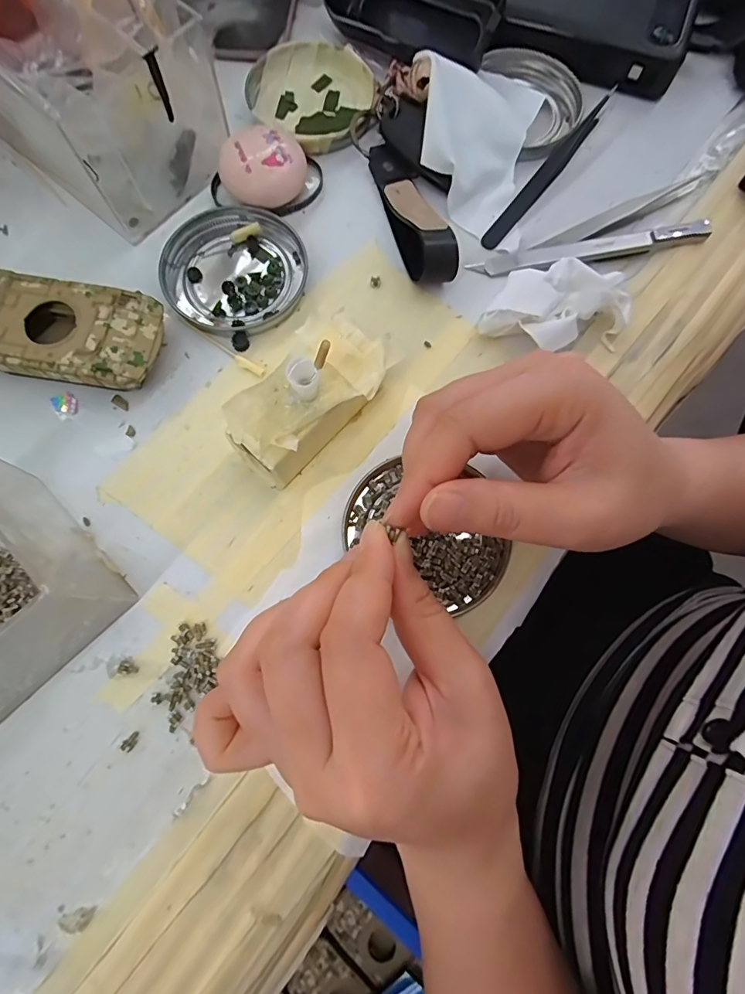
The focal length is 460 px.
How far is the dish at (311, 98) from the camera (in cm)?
29.2
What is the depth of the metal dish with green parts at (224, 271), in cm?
26.2
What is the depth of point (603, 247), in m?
0.263
